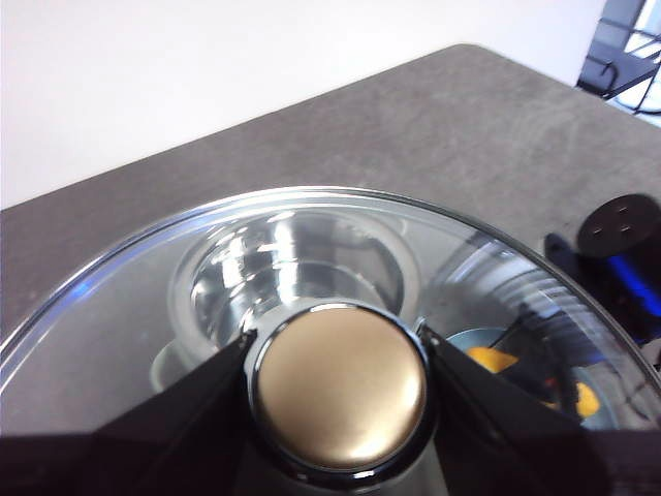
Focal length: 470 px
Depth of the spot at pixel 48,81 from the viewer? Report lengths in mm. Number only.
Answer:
652
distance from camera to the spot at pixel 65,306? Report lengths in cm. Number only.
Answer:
17.3
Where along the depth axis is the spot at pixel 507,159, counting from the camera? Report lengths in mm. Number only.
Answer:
796
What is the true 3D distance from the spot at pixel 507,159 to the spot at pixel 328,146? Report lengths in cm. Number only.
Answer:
30.6
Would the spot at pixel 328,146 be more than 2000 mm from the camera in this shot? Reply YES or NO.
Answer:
NO.
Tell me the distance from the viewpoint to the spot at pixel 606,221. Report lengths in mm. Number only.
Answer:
341
